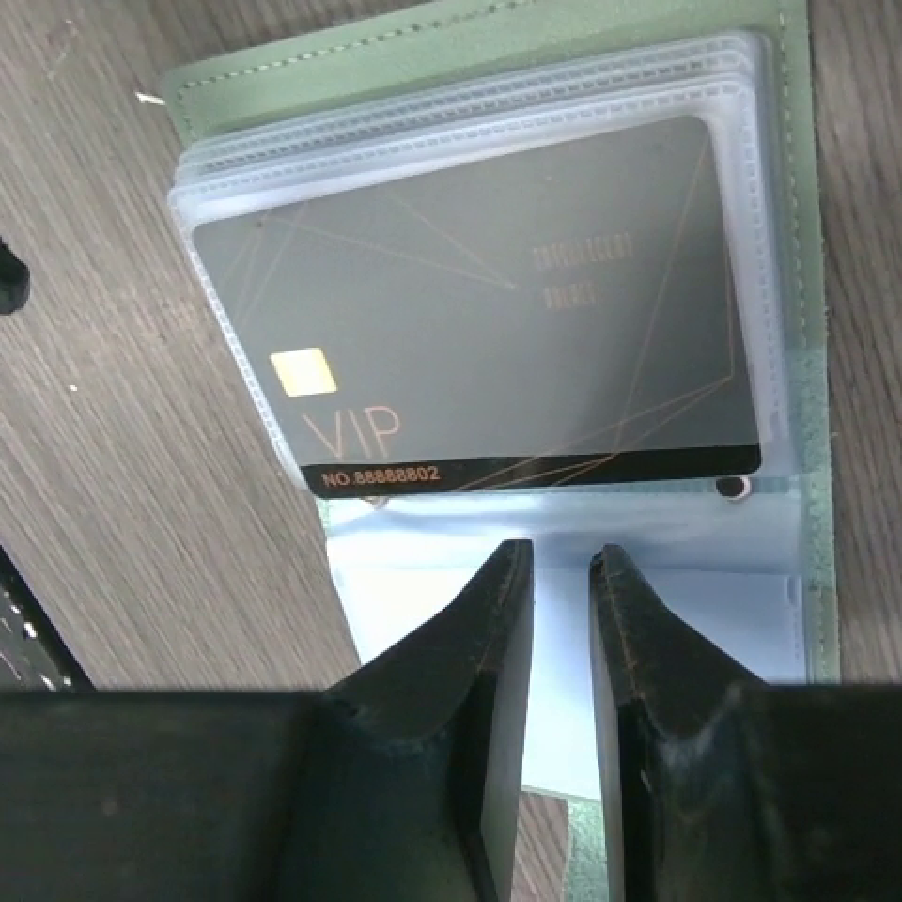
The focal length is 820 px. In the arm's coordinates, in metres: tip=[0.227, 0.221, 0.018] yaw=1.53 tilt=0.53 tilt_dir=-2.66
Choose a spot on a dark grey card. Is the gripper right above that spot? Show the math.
Dark grey card: at (480, 309)
Going straight down, the gripper lands at: (556, 559)
Error right in the picture ≈ -0.010 m
Error up in the picture ≈ 0.048 m
Picture right, in the arm's axes = (cos(yaw), sin(yaw)) = (cos(1.53), sin(1.53)) = (0.041, 0.999)
Picture up, in the arm's axes = (-sin(yaw), cos(yaw)) = (-0.999, 0.041)
Move = error right · picture right + error up · picture up = -0.010 · (0.041, 0.999) + 0.048 · (-0.999, 0.041) = (-0.048, -0.008) m
New position = tip + move = (0.227, 0.221) + (-0.048, -0.008) = (0.179, 0.213) m
Distance to move = √((-0.048)² + (-0.008)²) = 0.049 m
Lined up (within 0.02 m)? 0.049 ≥ 0.02, so no
